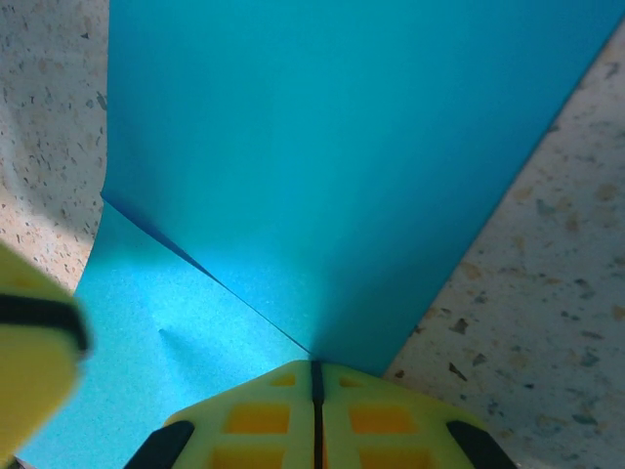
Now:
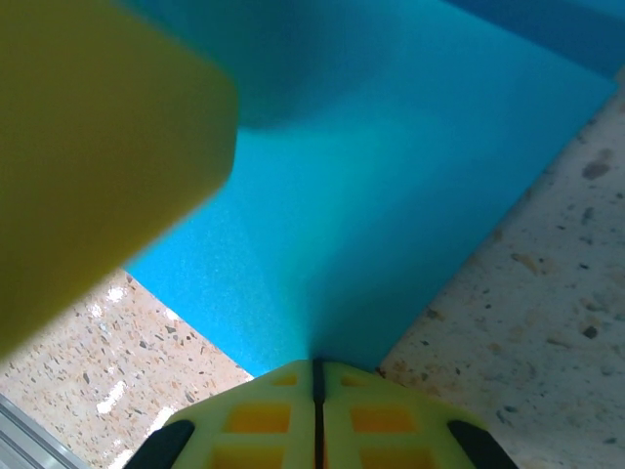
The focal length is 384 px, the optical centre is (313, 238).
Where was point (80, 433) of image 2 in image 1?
out of view
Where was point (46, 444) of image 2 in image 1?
out of view
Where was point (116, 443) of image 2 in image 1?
out of view
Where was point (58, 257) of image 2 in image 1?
out of view
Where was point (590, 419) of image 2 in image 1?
out of view
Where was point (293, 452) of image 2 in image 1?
on the gripper
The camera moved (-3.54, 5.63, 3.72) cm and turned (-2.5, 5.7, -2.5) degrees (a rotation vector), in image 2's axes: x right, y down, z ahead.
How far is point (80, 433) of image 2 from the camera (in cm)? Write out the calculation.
In image 1: out of view, so can't triangulate
Depth by eye ≈ 17.3 cm
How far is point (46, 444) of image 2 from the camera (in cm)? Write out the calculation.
In image 1: out of view, so can't triangulate
Depth by eye ≈ 19.7 cm
